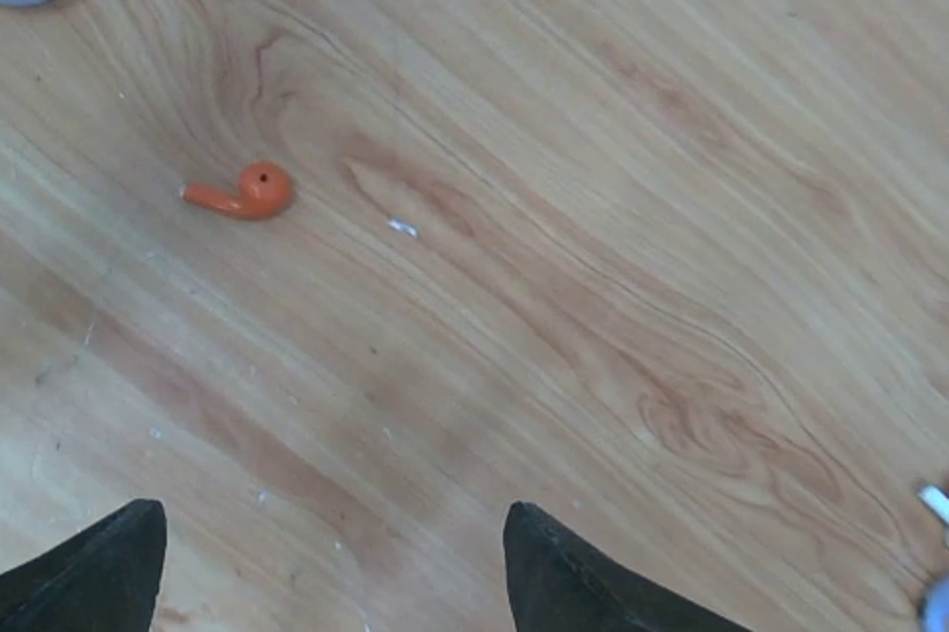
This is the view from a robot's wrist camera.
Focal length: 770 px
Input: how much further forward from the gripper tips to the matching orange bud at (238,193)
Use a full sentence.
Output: In the gripper's forward direction, the gap from the tips to the matching orange bud at (238,193) measures 13.0 centimeters.
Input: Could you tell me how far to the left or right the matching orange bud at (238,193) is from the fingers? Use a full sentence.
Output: Measured sideways from the fingers, the position of the matching orange bud at (238,193) is 3.4 centimeters left.
